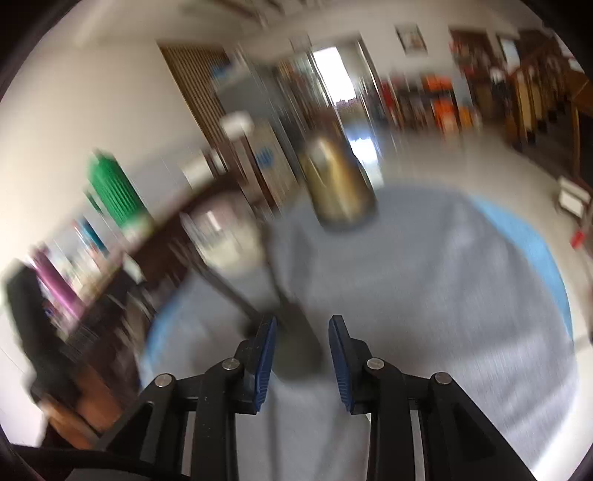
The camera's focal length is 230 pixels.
Question: Is the spot at pixel (333,80) in excess of 2 m from the lens?
Answer: Yes

Question: Farther one, the spot at pixel (408,114) or the spot at pixel (344,119)?
Answer: The spot at pixel (344,119)

Question: Could you tell me how far apart the spot at pixel (182,258) and the spot at pixel (344,119) really are in m?
Answer: 4.53 m

Question: Between the spot at pixel (182,258) and the spot at pixel (310,76), which is nearer the lens?
Answer: The spot at pixel (182,258)

Question: How long would a straight line from the spot at pixel (310,76) to the spot at pixel (408,114) be in m?
Answer: 1.95 m

Question: How far away does the spot at pixel (277,191) sit from the point where this was shot in m?
Answer: 2.15 m

Question: does the camera sit more than 0.2 m from the spot at pixel (345,171)
Answer: Yes

